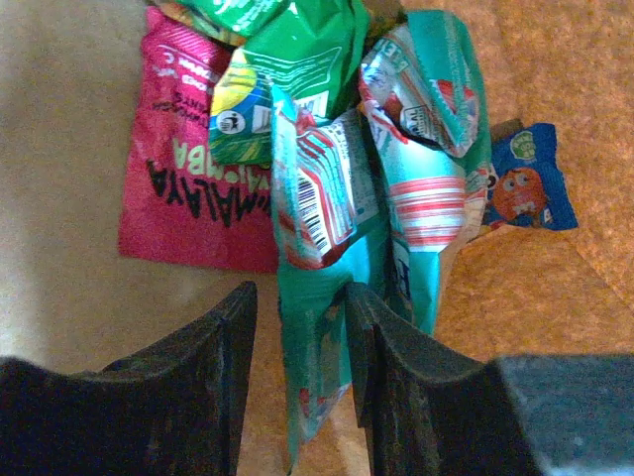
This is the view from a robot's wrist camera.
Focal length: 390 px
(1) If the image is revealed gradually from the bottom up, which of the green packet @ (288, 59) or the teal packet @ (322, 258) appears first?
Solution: the teal packet
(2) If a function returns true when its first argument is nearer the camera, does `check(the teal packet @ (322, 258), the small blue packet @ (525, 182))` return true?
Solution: yes
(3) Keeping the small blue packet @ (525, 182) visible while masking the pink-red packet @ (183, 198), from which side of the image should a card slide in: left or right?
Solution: left
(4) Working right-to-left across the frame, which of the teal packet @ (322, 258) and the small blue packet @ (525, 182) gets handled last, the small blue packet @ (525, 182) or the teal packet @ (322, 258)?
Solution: the teal packet
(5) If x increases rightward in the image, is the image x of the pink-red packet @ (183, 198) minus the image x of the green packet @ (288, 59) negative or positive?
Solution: negative
